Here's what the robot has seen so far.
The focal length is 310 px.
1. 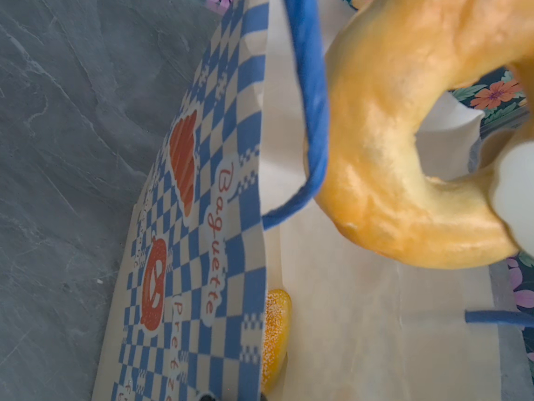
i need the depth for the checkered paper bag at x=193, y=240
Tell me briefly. About 0.115 m.
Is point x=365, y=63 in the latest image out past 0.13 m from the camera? No
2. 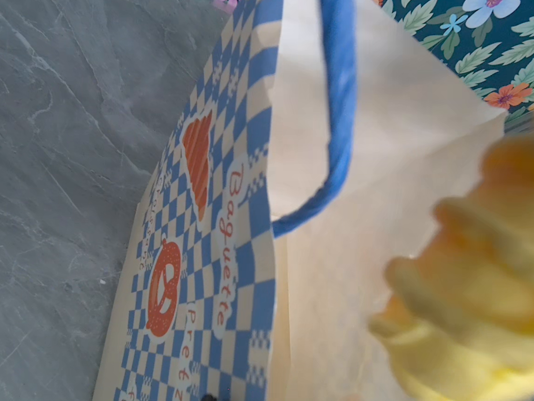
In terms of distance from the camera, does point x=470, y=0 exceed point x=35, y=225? Yes
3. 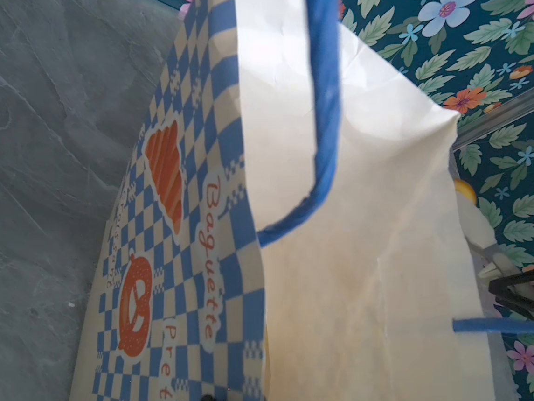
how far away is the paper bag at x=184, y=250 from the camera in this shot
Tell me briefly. 0.112 m.
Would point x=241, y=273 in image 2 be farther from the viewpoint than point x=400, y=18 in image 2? No
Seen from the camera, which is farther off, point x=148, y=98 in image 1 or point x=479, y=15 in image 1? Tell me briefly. Point x=148, y=98 in image 1 is the farther one.
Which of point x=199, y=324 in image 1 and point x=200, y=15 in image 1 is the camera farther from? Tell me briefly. Point x=200, y=15 in image 1 is farther.
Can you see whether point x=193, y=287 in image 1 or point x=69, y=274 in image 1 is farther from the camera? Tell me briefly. Point x=69, y=274 in image 1 is the more distant one.
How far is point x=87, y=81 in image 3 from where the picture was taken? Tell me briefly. Depth: 0.372 m.
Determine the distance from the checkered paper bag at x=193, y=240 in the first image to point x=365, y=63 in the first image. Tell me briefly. Around 0.077 m.
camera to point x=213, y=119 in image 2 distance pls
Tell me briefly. That's 0.131 m.
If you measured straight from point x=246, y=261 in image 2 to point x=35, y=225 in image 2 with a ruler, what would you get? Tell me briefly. Approximately 0.288 m.
